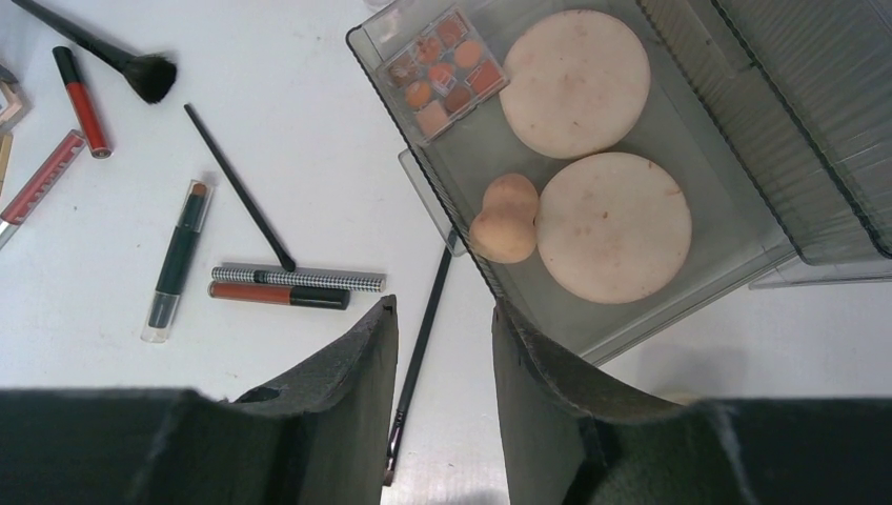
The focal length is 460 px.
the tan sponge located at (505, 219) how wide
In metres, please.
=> Close to 0.035 metres.
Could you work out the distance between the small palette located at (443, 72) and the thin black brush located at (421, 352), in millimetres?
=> Close to 182 millimetres.
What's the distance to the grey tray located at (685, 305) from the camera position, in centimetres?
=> Its depth is about 26.5 centimetres.
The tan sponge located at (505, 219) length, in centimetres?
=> I'd put the tan sponge located at (505, 219) at 5.2 centimetres.
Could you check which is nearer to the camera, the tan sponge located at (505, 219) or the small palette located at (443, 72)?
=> Pretty sure it's the tan sponge.
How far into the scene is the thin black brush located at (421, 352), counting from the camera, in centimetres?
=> The camera is 29.3 centimetres from the thin black brush located at (421, 352).
